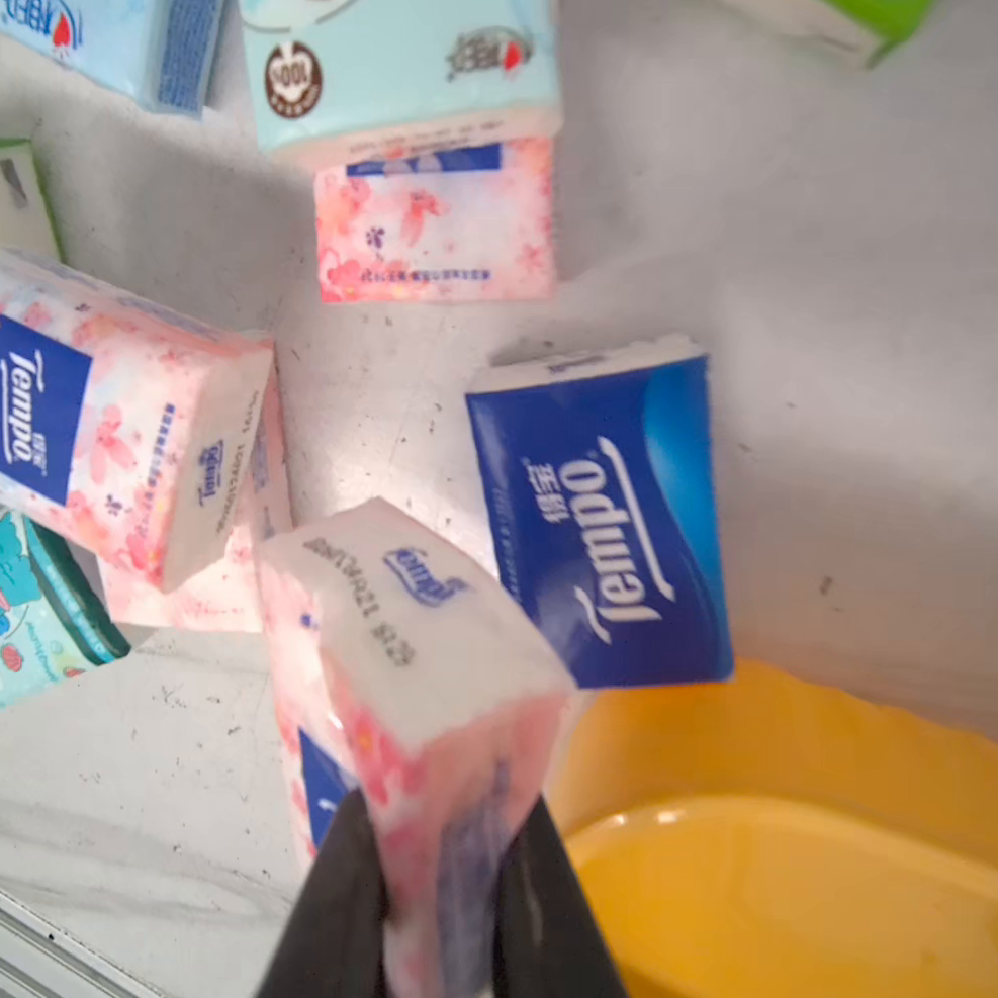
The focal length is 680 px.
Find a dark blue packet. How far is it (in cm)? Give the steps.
Position in the image: (592, 427)
Opposite edges: (491, 526), (715, 507)
Span in pixels = sqrt((715 - 491)^2 + (526 - 507)^2) = 225 px
True span ≈ 4.9 cm
Distance from the camera = focal length * true span / span in pixels = 680 * 4.9 / 225 = 14.8 cm
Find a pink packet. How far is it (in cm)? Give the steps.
Position in the image: (437, 229)
Opposite edges: (316, 224), (552, 219)
Span in pixels = sqrt((552 - 316)^2 + (224 - 219)^2) = 236 px
True span ≈ 5.1 cm
Distance from the camera = focal length * true span / span in pixels = 680 * 5.1 / 236 = 14.7 cm
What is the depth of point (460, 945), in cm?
7.9
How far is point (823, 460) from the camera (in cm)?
16.4
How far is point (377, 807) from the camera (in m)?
0.077
